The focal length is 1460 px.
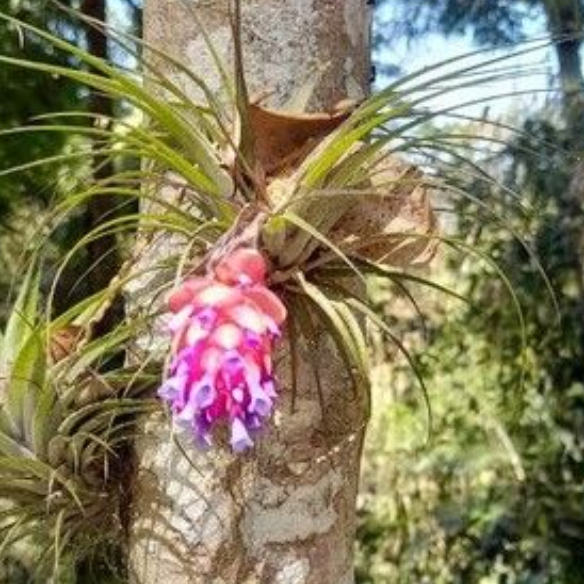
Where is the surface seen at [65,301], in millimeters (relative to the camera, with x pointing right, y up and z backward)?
(-241, -10, -1548)

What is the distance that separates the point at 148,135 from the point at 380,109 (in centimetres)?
11

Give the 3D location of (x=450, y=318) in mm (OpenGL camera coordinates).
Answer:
(415, -70, -3828)

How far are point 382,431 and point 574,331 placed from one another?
0.66 meters

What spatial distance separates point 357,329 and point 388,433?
10.9 feet

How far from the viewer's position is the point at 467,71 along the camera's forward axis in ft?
2.36

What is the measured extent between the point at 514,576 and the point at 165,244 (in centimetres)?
311

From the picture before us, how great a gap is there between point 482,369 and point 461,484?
319 mm

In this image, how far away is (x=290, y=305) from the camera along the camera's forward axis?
69 centimetres

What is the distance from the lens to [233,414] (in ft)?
2.04

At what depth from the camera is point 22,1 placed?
2.36 m

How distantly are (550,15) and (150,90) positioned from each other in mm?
1325

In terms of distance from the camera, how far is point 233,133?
26.8 inches

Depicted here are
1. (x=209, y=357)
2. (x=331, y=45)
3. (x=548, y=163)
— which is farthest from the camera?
(x=548, y=163)

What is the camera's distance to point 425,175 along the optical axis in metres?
0.73

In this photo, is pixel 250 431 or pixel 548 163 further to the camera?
pixel 548 163

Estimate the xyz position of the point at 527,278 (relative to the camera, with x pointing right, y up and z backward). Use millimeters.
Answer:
(574, 34, -3578)

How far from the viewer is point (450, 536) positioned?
3810 millimetres

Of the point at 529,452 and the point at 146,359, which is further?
the point at 529,452

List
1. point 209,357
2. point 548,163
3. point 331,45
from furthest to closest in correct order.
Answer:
point 548,163
point 331,45
point 209,357

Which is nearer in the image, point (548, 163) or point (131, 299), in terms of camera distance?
point (131, 299)

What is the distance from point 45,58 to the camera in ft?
8.65

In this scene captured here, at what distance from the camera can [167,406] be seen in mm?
719
